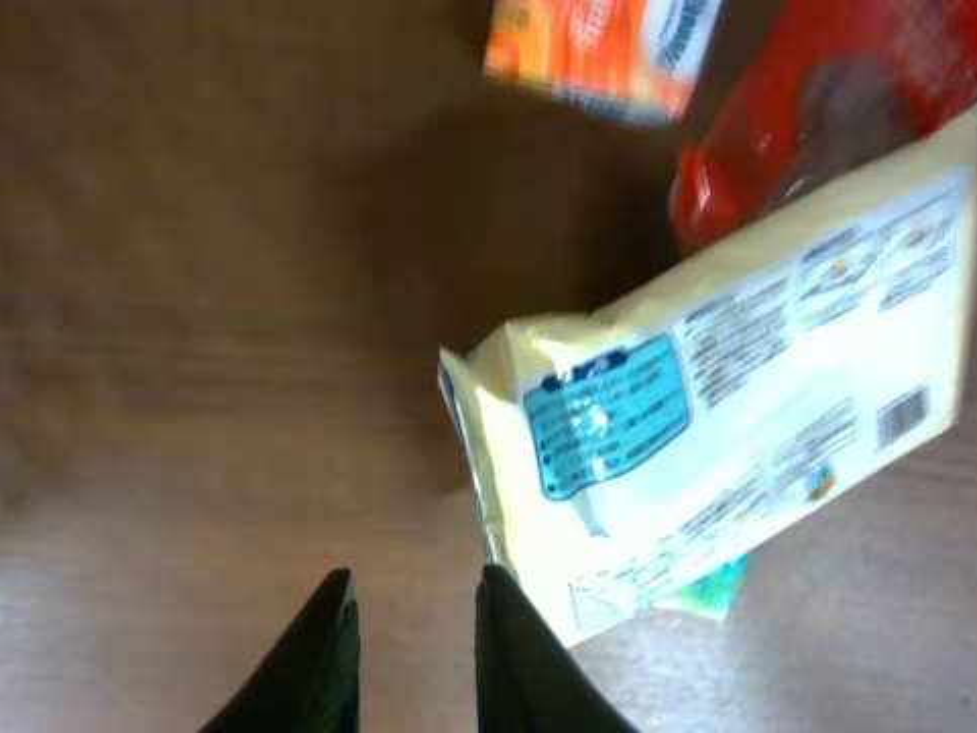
1. Which side, left or right, should the arm veer to deliberately nudge the red snack packet @ (876, 68)?
right
2. Turn the image upside down: which of the red snack packet @ (876, 68) or the barcode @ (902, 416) would now appear lower?
the red snack packet
